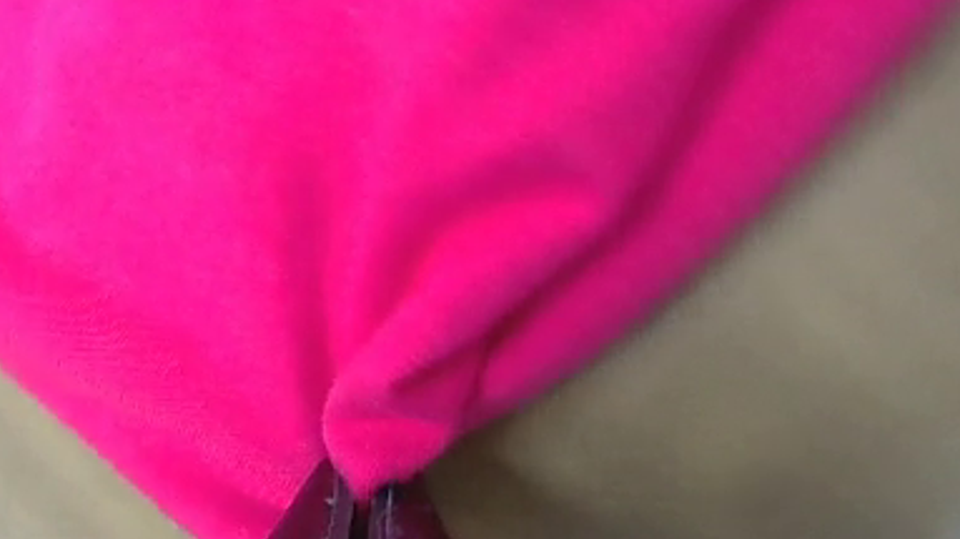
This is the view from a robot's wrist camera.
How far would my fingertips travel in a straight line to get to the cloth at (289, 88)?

~0.057 metres

